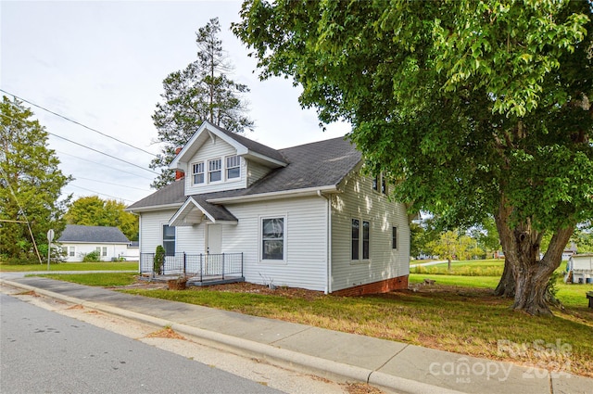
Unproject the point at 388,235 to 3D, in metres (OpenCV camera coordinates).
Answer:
(4.43, 1.87, 15.79)

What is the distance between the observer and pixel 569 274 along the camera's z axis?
24.7 meters

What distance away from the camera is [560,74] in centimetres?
616

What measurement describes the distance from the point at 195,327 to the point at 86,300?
198 inches

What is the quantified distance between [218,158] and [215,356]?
10.9 m

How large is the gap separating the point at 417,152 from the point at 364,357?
474 centimetres

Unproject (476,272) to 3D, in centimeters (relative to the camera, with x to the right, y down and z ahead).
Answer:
(1560, 650, 2842)

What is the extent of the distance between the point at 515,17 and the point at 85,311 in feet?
35.2

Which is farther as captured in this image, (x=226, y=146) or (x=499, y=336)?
(x=226, y=146)

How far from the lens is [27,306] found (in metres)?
9.18

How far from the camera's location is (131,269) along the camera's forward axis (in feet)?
84.0

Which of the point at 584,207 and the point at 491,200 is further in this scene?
the point at 491,200

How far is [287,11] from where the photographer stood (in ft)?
23.1

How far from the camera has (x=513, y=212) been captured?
295 inches

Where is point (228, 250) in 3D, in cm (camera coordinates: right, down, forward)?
(-280, 221, 1348)

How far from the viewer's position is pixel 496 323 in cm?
709

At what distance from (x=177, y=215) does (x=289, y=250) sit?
197 inches

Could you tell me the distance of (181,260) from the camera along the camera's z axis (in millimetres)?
15000

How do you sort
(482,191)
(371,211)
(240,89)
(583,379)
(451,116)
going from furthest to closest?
(240,89), (371,211), (482,191), (451,116), (583,379)

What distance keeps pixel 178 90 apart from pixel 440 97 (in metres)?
24.2

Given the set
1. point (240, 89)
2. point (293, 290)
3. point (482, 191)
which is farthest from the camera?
point (240, 89)

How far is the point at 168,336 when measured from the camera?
6.12 m
